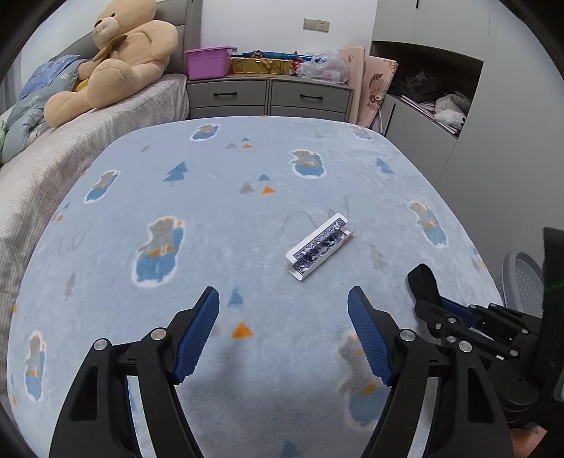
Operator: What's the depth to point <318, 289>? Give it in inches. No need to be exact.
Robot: 7 in.
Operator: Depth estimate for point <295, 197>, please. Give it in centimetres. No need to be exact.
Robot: 26 cm.
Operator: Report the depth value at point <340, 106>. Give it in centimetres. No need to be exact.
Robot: 106 cm.
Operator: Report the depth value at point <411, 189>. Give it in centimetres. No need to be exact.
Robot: 32 cm.
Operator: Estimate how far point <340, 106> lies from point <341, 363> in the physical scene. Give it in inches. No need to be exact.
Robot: 51 in.
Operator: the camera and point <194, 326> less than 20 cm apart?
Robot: Yep.
